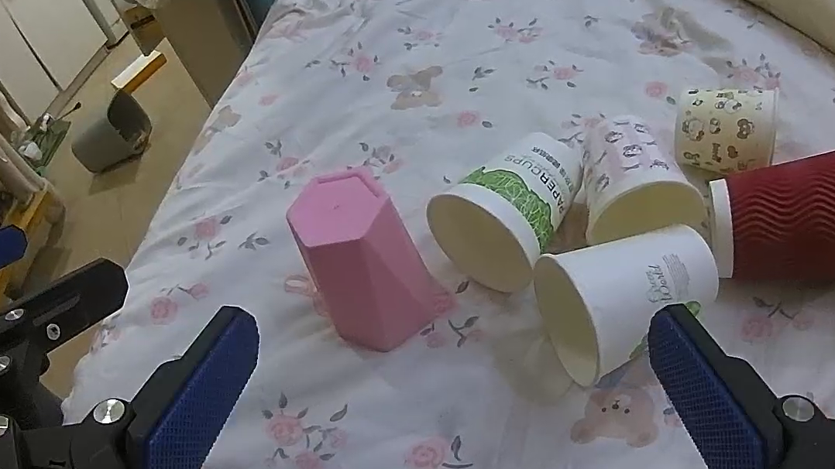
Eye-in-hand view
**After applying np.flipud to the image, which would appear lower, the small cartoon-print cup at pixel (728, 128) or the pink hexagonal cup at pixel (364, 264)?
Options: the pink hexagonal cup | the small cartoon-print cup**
the small cartoon-print cup

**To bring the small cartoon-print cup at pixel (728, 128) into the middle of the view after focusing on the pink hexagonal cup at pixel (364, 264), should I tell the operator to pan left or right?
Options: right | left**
right

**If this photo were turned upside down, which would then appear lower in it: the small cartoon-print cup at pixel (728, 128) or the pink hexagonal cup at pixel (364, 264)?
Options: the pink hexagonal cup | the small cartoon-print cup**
the small cartoon-print cup

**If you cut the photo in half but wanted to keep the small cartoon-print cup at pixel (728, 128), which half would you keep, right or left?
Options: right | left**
right

